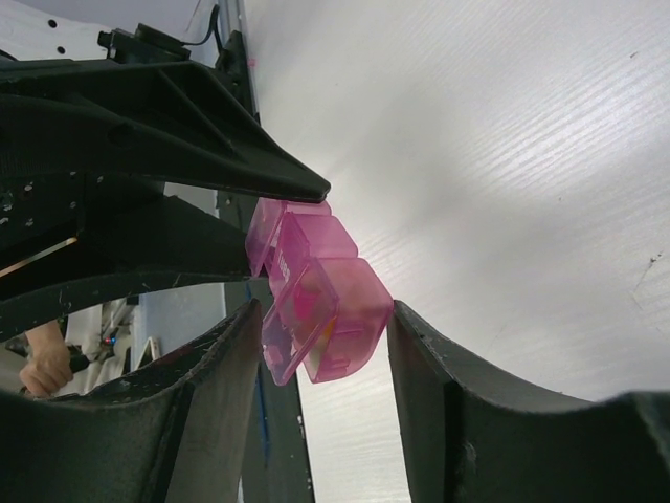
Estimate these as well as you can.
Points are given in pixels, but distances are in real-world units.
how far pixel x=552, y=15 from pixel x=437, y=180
10.0 cm.
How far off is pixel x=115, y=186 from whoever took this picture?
17.5 cm.
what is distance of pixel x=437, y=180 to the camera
25.1 cm.
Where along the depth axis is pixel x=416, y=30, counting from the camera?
27.8 cm.
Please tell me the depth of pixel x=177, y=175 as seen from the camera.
14.2 cm.
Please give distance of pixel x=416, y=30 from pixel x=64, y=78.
23.0 cm.
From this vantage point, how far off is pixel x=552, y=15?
20.2 cm.
